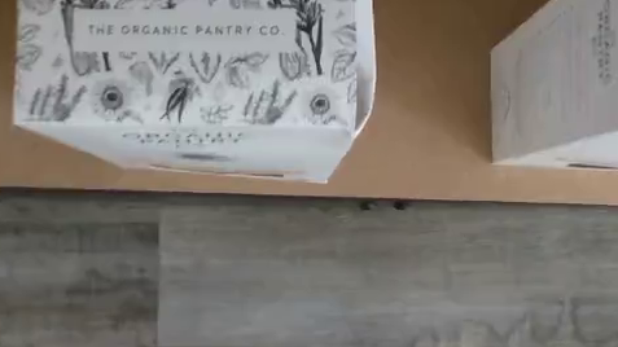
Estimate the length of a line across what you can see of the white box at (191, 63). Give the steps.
Actual span: about 12.2 cm
Edges: (18, 56), (374, 71)
Apparent span = sqrt((374 - 18)^2 + (71 - 56)^2) = 356 px
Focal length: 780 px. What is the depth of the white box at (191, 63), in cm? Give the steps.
Depth = focal length * actual span / apparent span = 780 * 12.2 / 356 = 26.7 cm
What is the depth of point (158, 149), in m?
0.319
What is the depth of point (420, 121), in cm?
44.0
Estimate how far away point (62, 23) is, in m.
0.268
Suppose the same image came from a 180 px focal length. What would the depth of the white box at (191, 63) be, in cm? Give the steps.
Depth = focal length * actual span / apparent span = 180 * 12.2 / 356 = 6.2 cm
